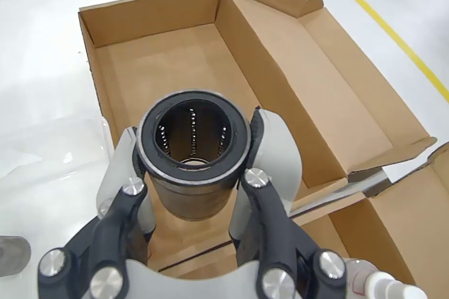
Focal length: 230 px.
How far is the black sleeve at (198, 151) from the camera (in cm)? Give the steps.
Physical size ≈ 5.1 cm
Edges: (149, 174), (250, 129)
Size in the image = √((250 − 149)² + (174 − 129)²) = 111 px
Depth = focal length × physical size ÷ size in the image = 230 × 5.1 ÷ 111 = 10.6 cm
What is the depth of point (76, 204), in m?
0.254
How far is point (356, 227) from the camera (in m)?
0.235
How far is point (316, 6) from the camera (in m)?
0.447
